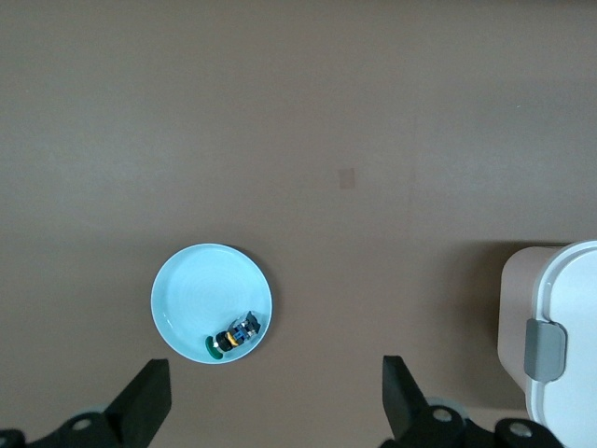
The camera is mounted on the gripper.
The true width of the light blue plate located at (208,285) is 183 mm.
